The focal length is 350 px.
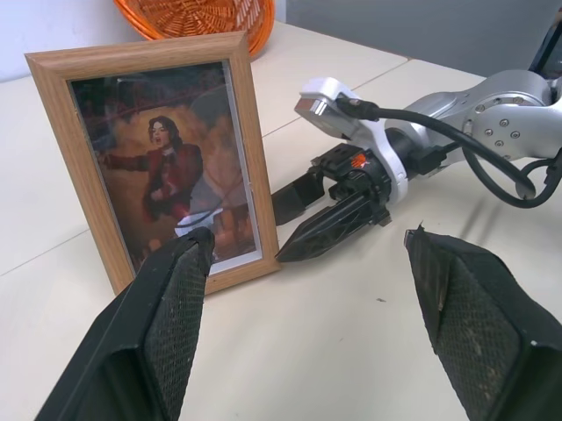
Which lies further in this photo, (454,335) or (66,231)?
(66,231)

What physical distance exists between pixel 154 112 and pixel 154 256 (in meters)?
0.130

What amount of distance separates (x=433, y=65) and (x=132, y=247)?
0.560 m

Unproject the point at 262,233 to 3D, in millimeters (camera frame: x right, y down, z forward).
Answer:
(-13, 15, 234)

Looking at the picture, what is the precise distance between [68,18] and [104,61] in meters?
0.517

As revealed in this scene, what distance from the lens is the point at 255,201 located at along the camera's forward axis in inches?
8.88

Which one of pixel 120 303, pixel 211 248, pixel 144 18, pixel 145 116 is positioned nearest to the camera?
pixel 120 303

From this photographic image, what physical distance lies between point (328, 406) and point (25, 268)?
0.738 ft

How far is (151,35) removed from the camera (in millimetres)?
544

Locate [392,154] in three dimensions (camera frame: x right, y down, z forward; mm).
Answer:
(76, -39, 236)

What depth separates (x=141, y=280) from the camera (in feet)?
0.231

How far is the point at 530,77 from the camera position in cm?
23.1

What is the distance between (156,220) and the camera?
8.17 inches

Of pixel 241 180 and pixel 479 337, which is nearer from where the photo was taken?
pixel 479 337

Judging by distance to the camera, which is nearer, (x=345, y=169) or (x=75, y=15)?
(x=345, y=169)

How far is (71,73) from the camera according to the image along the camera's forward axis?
0.161 meters

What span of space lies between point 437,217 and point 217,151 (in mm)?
190

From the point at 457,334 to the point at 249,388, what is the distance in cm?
14.3

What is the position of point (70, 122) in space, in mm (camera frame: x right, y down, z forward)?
(-103, -44, 167)

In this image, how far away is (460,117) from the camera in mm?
242

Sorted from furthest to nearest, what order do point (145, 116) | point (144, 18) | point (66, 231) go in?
1. point (144, 18)
2. point (66, 231)
3. point (145, 116)

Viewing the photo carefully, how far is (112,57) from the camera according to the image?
0.166 metres

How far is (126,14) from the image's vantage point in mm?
525
